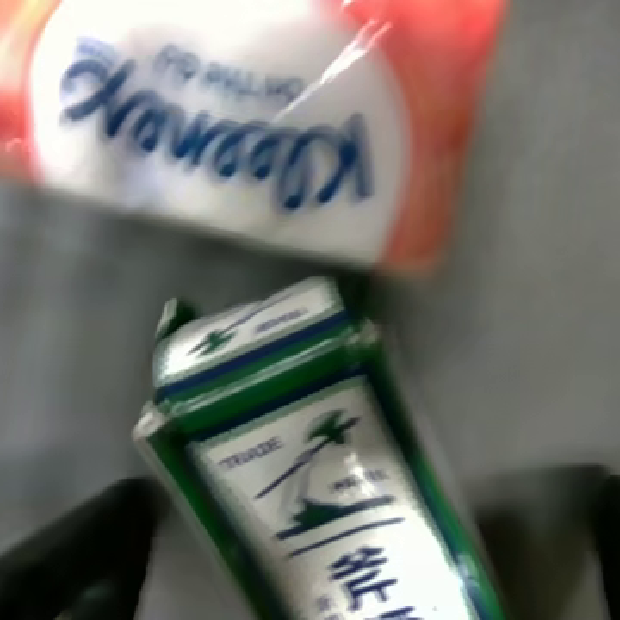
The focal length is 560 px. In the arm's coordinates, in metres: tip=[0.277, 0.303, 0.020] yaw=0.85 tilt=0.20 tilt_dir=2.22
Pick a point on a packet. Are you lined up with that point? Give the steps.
Packet: pixel (278, 436)
Where the gripper would land: (370, 509)
Error right in the image: about -0.011 m
Error up in the image: about 0.026 m
Image right, in the arm's axes = (cos(yaw), sin(yaw)) = (cos(0.85), sin(0.85)) = (0.660, 0.751)
Image up, in the arm's axes = (-sin(yaw), cos(yaw)) = (-0.751, 0.660)
Move = error right * image right + error up * image up = -0.011 * (0.660, 0.751) + 0.026 * (-0.751, 0.660) = (-0.027, 0.009) m
Target = tip + move = (0.277, 0.303) + (-0.027, 0.009) = (0.250, 0.312) m
Distance to move = sqrt((-0.027)^2 + 0.009^2) = 0.028 m
Lined up (within 0.02 m)? 0.028 >= 0.02, so no
